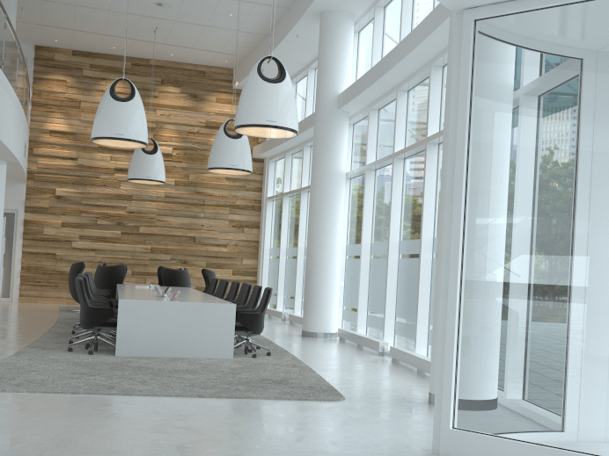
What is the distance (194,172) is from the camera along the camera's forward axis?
2156 centimetres

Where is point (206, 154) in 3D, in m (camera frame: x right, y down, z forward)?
(-2.67, -2.02, 21.63)

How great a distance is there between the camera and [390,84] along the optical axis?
12538 mm

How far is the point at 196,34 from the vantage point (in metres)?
18.9

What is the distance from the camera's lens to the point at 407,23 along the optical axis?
12.6 meters

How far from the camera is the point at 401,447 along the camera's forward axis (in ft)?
18.2

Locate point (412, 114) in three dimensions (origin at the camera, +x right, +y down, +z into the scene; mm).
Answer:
(1691, -1775, 12226)

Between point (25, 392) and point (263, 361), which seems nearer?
point (25, 392)

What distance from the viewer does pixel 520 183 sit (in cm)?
511

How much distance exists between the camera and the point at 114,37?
1963 centimetres

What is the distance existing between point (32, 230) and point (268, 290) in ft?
39.1

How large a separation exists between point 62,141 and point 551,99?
17.8m

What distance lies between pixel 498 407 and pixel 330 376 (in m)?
4.26

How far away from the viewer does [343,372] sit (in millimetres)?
9658

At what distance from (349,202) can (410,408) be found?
8597 mm

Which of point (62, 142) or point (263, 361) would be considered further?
point (62, 142)

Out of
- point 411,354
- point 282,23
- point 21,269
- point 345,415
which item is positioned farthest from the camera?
point 21,269

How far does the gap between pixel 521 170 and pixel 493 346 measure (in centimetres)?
119

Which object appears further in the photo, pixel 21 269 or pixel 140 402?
pixel 21 269

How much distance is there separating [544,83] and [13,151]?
12037mm

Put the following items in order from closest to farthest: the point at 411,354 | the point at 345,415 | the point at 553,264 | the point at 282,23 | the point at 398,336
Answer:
1. the point at 553,264
2. the point at 345,415
3. the point at 411,354
4. the point at 398,336
5. the point at 282,23

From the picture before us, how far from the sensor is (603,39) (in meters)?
4.83

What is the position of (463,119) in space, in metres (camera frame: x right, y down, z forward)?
(1.10, -0.76, 5.40)
